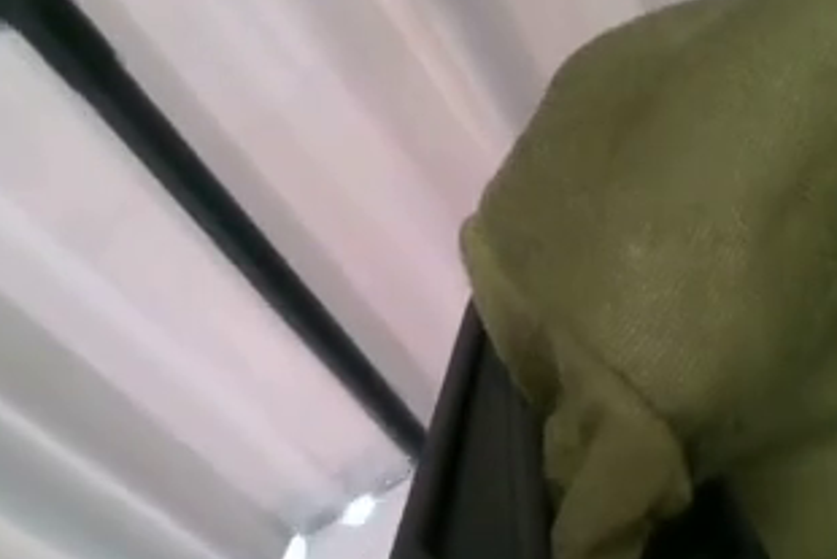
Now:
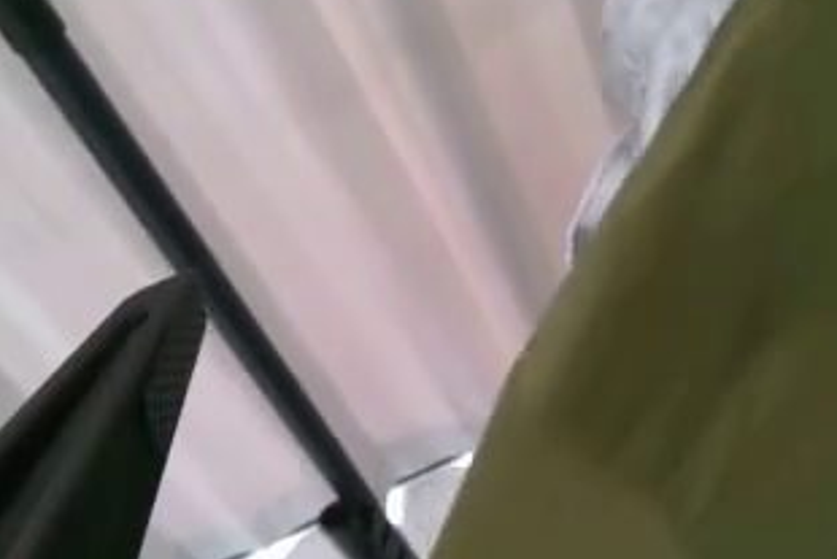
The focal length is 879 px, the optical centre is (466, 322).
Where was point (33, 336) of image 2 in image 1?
[109, 325]
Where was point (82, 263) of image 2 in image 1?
[154, 253]
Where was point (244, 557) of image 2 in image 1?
[336, 519]
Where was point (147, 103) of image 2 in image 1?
[193, 86]
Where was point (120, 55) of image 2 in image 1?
[162, 40]
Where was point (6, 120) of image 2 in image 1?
[59, 118]
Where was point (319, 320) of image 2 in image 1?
[384, 284]
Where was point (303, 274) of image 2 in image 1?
[364, 240]
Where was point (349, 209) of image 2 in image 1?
[404, 171]
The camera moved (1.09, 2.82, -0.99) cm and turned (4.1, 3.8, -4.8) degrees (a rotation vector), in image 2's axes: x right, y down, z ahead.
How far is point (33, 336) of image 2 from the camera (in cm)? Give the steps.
Match in image 1: (109, 325)
Lens distortion: small
Corrected for the turn = (109, 325) rotated by (-4.1, -3.8, 4.8) degrees = (37, 356)
Parallax in y = 356 - 336 = 20 px
Pixels from centre = 356 - 322 = 34 px
Depth = (focal length * move down - pixels from centre * move ahead) / parallax = (879 * 2.82 - 34 * (-0.99)) / 20 = (2478.78 - (-33.66)) / 20 = 2512.44 / 20 = 125.6 cm
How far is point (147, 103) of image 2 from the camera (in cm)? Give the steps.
Match in image 1: (193, 86)
Lens distortion: small
Corrected for the turn = (193, 86) rotated by (-4.1, -3.8, 4.8) degrees = (152, 123)
Parallax in y = 123 - 103 = 20 px
Pixels from centre = 123 - 322 = -199 px
Depth = (focal length * move down - pixels from centre * move ahead) / parallax = (879 * 2.82 - (-199) * (-0.99)) / 20 = (2478.78 - 197.01) / 20 = 2281.77 / 20 = 114.1 cm
